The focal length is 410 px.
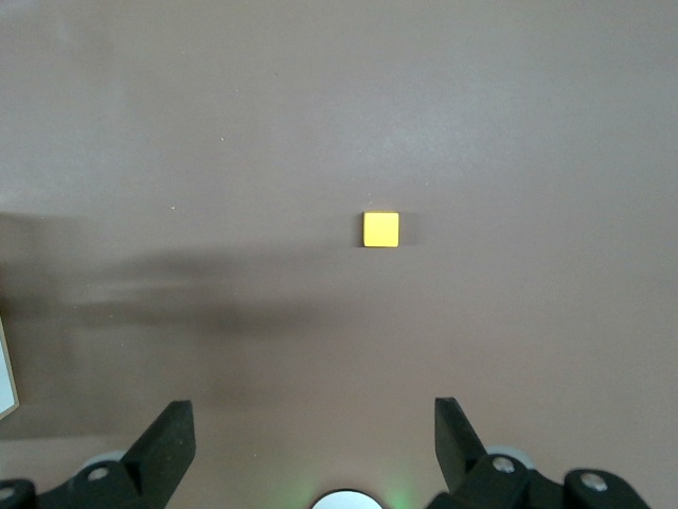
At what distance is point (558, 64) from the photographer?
0.608 metres

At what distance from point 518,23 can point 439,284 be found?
0.410 m

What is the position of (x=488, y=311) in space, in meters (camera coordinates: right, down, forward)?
(0.243, 0.091, 0.676)

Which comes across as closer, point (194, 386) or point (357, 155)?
point (357, 155)

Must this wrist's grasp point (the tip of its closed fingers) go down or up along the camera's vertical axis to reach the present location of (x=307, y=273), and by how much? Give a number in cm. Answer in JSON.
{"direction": "up", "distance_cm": 3.2}

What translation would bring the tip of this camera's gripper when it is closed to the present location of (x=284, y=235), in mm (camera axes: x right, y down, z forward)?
(-82, -93, 503)

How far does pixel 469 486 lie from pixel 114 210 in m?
0.711

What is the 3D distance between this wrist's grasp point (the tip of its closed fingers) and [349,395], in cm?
57.5

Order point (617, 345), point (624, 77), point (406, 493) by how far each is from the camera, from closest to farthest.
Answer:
point (624, 77) → point (617, 345) → point (406, 493)

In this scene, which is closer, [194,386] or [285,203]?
[285,203]

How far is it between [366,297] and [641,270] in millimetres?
447

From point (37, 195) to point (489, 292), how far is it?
2.495ft

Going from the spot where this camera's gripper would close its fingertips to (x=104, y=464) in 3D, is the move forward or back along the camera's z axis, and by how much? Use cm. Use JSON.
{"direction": "back", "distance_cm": 5.3}

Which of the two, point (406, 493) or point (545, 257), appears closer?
point (545, 257)

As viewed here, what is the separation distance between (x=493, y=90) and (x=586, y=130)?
15.7 centimetres

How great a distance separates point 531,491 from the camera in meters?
0.098

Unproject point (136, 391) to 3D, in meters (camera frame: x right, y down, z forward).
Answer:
(-0.365, 0.241, 0.722)

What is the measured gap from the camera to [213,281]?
683 mm

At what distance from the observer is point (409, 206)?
65.2cm

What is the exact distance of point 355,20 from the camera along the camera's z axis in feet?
1.993

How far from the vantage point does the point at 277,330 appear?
69.4 cm

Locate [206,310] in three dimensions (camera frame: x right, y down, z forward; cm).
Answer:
(-22.9, 9.1, 69.2)

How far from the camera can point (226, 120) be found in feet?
2.096

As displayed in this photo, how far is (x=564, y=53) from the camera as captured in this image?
0.605m

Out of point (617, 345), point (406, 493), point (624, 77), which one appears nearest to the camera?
point (624, 77)

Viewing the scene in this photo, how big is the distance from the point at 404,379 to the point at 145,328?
1.483ft

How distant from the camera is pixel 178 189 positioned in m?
0.660
